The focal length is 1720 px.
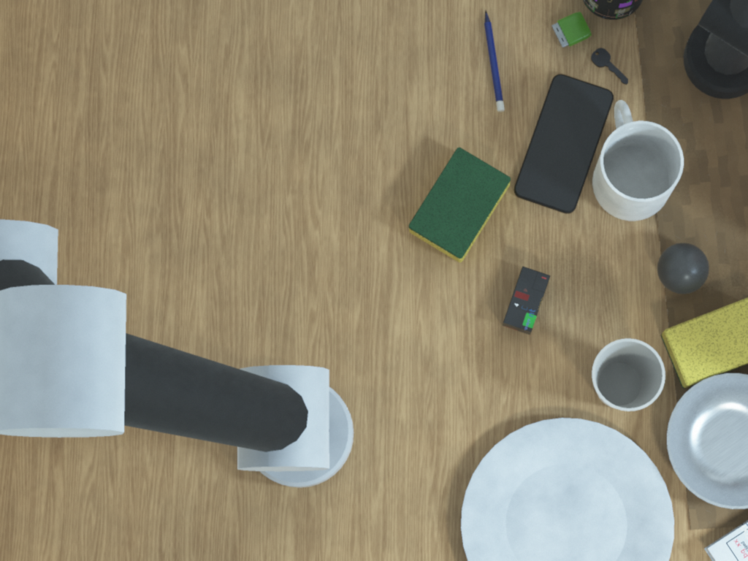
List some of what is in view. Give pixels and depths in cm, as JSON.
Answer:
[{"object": "box", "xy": [526, 300], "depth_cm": 191.0}, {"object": "mug", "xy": [636, 167], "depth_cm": 194.9}]

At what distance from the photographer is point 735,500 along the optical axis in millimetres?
1864

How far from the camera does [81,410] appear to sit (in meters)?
1.187

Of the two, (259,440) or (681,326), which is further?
(681,326)

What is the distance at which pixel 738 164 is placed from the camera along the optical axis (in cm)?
194.9

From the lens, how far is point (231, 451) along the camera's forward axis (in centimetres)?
192.5

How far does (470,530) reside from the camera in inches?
74.06

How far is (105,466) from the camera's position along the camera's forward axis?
1.928 metres

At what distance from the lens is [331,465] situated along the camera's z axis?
1.882 metres

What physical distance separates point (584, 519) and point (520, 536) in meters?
0.073

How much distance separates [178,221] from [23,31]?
0.967 ft

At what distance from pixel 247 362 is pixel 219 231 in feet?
0.505

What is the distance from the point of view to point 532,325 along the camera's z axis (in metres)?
1.906

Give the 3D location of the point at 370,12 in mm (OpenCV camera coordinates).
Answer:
(-4, -311, 1999)

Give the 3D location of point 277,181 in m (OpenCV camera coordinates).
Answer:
(-0.111, -0.113, 1.972)

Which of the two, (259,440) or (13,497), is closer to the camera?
(259,440)

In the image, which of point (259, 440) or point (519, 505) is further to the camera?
point (519, 505)

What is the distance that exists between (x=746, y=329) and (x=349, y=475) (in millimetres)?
465
